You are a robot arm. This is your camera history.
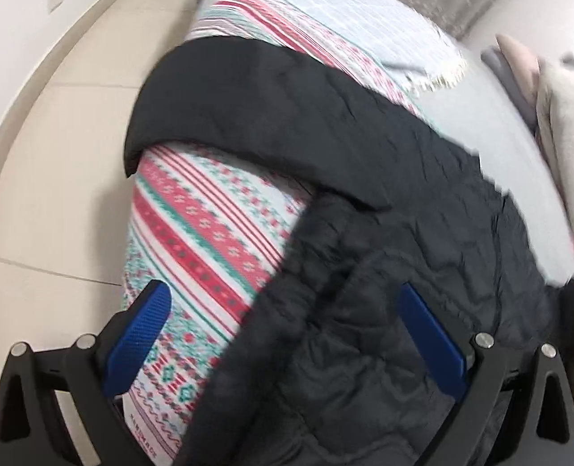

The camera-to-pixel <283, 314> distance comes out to 6.6 inches.
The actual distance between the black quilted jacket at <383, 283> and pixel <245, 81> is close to 8.2 inches.
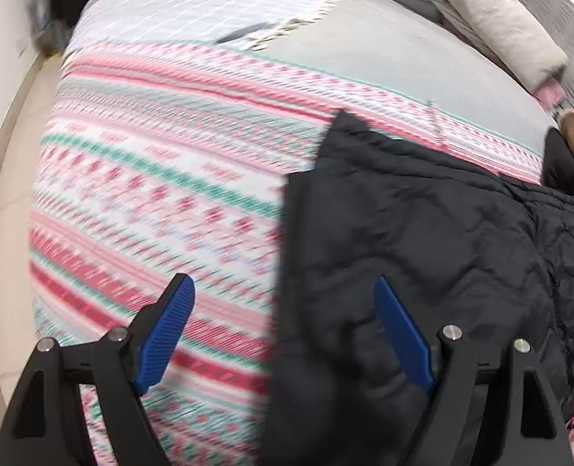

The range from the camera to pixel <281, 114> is 12.5 inches.
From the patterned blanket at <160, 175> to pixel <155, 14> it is 23.9 inches.
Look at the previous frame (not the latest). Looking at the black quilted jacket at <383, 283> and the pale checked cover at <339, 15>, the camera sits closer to the black quilted jacket.
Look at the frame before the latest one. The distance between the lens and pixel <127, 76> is 26.0 inches.
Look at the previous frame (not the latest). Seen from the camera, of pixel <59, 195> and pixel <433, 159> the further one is pixel <59, 195>.
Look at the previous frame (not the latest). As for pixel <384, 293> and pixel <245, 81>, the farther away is pixel <245, 81>.
